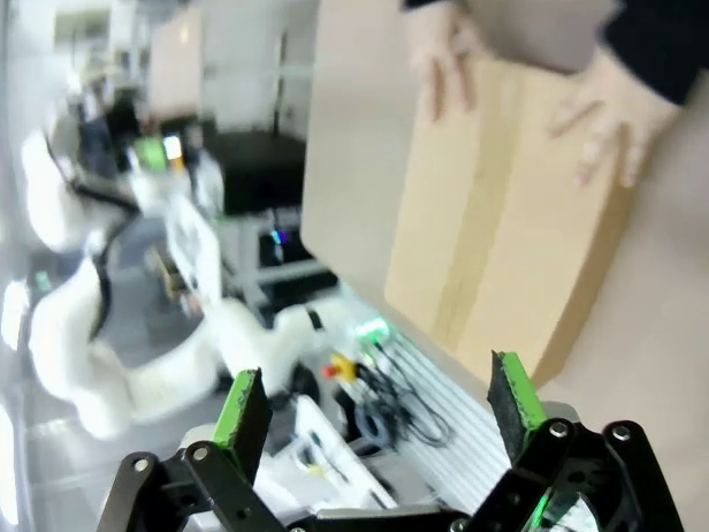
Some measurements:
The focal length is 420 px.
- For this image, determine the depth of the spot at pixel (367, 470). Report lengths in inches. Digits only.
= 41.8
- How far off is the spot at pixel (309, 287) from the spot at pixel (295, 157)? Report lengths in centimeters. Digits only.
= 72.2
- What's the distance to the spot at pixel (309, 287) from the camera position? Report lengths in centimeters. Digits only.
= 231.1
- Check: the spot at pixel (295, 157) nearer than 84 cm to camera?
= no
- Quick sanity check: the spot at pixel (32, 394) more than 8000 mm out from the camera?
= no
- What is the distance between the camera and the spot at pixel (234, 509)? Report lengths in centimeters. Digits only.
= 7.6
